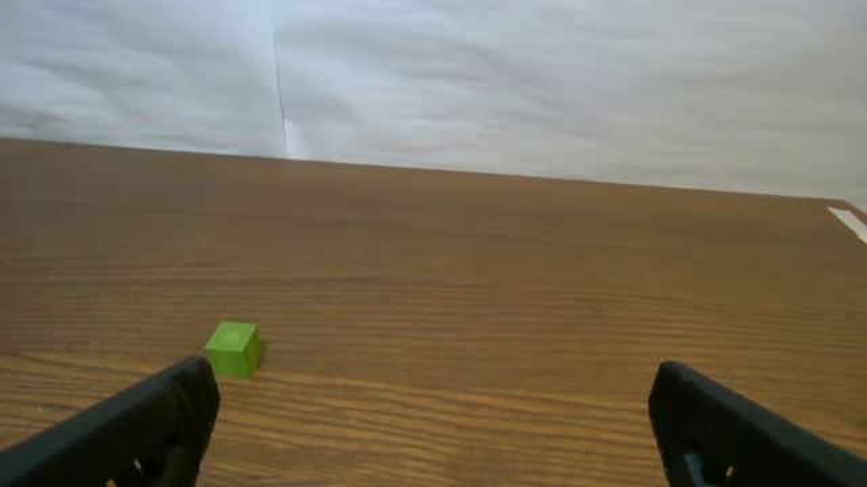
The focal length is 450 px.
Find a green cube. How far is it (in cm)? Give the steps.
Pixel: (233, 344)
Endpoints: (232, 322), (232, 375)
Apparent span = 375 - 322 = 53 px
Real span ~ 3.7 cm
Distance = focal length * real span / apparent span = 450 * 3.7 / 53 = 31.4 cm
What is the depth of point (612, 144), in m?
0.605
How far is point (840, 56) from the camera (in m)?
0.528
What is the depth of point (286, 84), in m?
0.586
